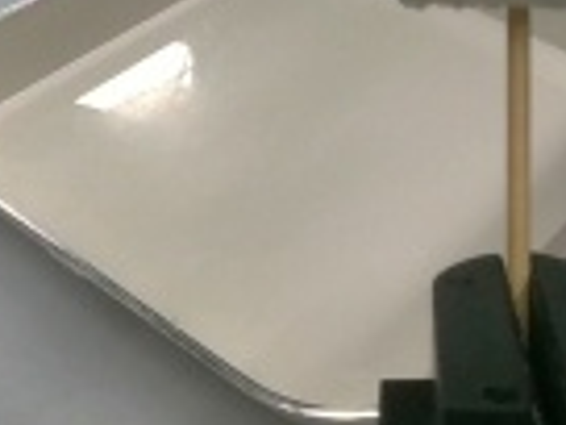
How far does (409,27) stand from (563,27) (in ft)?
0.141

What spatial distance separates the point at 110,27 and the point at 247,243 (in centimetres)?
8.5

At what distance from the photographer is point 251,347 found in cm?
18.3

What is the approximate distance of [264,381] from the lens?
0.177 m

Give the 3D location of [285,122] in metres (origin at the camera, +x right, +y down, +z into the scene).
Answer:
(0.001, -0.022, 0.230)

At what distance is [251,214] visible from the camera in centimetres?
20.9

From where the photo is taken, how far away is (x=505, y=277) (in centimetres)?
9.9

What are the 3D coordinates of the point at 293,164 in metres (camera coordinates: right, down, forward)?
(0.003, -0.011, 0.220)

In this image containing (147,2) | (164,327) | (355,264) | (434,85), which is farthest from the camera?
(147,2)

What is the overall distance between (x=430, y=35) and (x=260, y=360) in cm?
11.7

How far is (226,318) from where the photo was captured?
7.42 inches

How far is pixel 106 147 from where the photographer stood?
0.227 m

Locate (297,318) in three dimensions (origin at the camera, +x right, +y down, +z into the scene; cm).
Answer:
(0.4, 2.2, 18.7)

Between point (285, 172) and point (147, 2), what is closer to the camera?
point (285, 172)

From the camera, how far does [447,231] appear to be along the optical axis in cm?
20.2

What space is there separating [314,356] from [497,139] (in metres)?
0.079

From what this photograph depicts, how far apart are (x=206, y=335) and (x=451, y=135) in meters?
0.082

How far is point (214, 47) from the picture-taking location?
0.253 m

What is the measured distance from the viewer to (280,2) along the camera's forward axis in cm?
26.7

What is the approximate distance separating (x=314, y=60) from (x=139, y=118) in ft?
0.162

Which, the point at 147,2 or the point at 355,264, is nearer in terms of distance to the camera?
the point at 355,264

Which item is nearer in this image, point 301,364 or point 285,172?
point 301,364

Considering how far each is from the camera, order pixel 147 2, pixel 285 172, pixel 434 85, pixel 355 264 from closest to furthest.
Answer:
pixel 355 264, pixel 285 172, pixel 434 85, pixel 147 2
